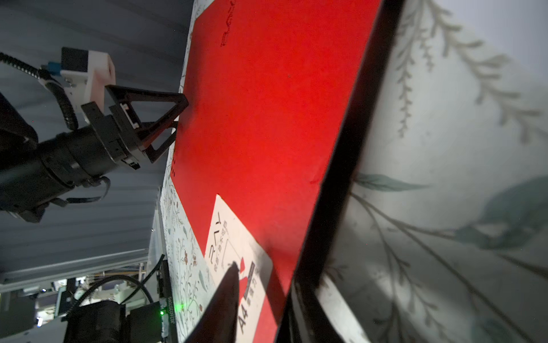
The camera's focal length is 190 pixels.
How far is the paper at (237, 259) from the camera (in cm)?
13.0
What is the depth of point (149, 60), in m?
0.381
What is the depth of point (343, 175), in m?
0.090
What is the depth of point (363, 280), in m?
0.079
